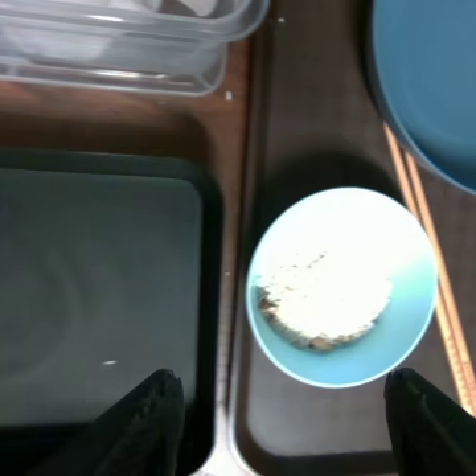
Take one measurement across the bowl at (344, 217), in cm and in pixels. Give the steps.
Real span ≈ 12.0 cm
Edge pixels: (341, 188), (341, 386)
Apparent span = 386 - 188 = 198 px
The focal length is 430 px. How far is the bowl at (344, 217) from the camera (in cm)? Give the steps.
Distance from the camera = focal length · real span / apparent span = 430 · 12.0 / 198 = 26.1 cm
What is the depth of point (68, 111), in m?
0.253
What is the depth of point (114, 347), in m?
0.270
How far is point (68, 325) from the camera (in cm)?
26.3
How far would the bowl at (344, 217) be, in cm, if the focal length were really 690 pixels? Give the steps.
Distance from the camera = focal length · real span / apparent span = 690 · 12.0 / 198 = 41.8 cm
